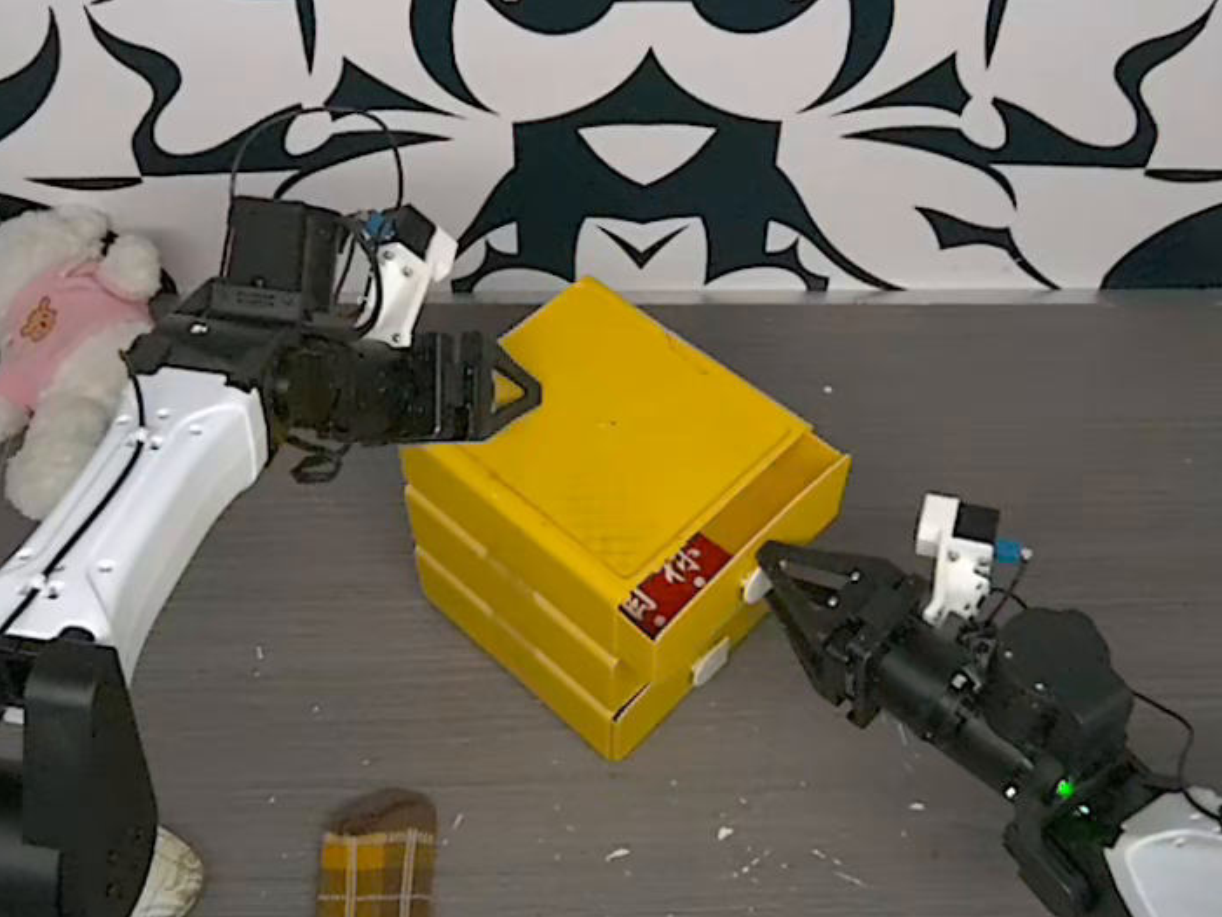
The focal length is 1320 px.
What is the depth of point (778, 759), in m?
0.944
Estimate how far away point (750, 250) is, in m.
1.231
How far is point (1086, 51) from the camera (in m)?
1.079
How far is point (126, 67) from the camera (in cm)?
107.8
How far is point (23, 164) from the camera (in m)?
1.140
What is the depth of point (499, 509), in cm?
81.6
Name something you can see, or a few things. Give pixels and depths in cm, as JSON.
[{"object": "white teddy bear pink shirt", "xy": [58, 297], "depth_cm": 109.3}]
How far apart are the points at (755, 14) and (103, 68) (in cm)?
53.0
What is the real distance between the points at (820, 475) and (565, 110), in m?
0.448
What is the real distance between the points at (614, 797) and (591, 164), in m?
0.542
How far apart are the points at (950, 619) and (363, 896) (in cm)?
42.2
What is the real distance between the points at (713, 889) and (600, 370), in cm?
35.7
